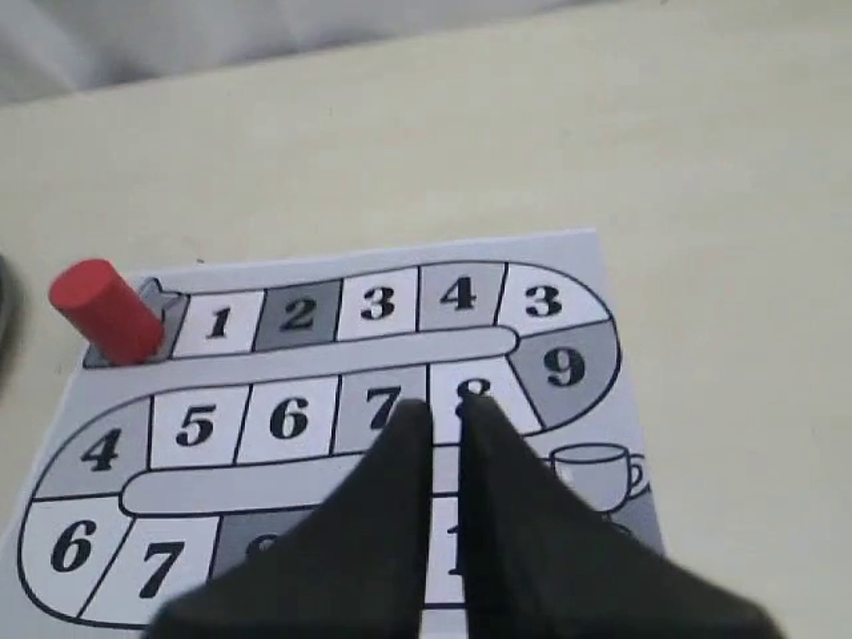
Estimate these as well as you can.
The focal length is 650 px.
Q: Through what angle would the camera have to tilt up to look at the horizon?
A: 51 degrees
